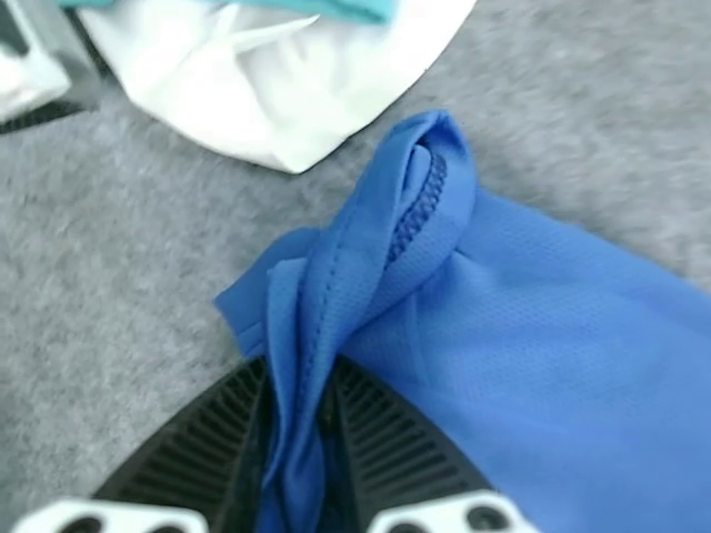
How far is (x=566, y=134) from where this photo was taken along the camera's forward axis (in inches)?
7.44

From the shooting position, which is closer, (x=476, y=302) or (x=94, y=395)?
(x=476, y=302)

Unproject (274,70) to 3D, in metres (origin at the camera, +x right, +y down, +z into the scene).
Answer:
(-0.029, -0.076, 0.204)

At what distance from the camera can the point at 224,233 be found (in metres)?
0.204

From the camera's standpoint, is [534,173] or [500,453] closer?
[500,453]

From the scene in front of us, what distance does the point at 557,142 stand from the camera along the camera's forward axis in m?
0.189

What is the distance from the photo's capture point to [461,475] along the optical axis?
8.4 cm

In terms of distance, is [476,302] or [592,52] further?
[592,52]

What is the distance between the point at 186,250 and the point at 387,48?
4.44 inches

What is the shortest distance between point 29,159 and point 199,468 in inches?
7.69

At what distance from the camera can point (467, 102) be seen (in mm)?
196

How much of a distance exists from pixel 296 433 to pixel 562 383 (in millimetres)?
79

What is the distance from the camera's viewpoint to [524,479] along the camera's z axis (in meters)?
0.141

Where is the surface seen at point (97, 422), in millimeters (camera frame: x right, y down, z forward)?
(-97, 63, 197)

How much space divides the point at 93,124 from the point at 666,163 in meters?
0.229

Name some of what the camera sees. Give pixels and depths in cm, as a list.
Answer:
- blue shirt (533, 334): 14.7 cm
- white shirt (279, 78): 20.3 cm

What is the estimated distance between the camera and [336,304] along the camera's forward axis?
11.8cm

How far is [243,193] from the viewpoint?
206 mm
